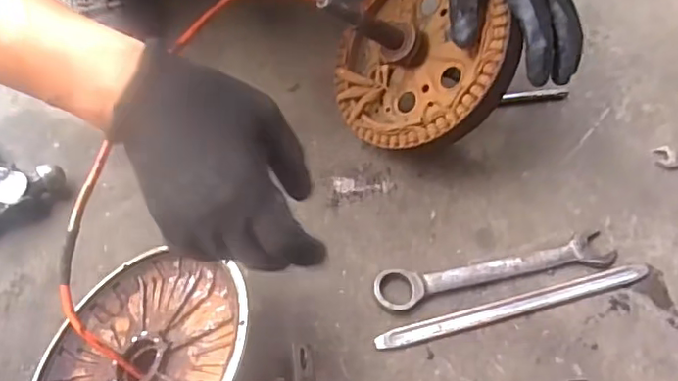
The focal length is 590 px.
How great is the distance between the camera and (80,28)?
0.991 feet

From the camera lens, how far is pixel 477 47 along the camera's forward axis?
0.56 m

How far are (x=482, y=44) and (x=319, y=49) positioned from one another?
0.759 ft

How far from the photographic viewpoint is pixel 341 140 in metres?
0.67

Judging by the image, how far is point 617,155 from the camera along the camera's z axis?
712 millimetres

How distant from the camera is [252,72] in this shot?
0.70 metres

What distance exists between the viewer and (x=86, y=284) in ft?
1.81

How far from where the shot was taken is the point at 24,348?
0.52m

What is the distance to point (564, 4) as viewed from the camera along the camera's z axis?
55.4 centimetres

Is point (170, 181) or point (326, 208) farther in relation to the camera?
point (326, 208)

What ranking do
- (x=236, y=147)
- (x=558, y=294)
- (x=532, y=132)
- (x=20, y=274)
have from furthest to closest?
(x=532, y=132) → (x=558, y=294) → (x=20, y=274) → (x=236, y=147)

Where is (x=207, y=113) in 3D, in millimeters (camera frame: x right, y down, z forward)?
(-71, -42, 310)

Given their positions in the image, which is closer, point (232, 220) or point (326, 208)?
point (232, 220)

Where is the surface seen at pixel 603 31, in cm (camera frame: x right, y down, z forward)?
(32.4, -19.8, 79.7)

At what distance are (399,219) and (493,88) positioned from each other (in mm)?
163

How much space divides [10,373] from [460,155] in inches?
20.31

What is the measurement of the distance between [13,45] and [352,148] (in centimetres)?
41.0

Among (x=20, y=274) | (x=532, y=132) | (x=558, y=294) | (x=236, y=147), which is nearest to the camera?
(x=236, y=147)

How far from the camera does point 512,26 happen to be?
0.55 m

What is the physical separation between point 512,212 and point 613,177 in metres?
0.13

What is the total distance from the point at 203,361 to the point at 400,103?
336 mm

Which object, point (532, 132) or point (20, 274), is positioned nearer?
point (20, 274)

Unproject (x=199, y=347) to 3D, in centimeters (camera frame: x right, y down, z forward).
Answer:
(-11.0, 12.3, 45.0)
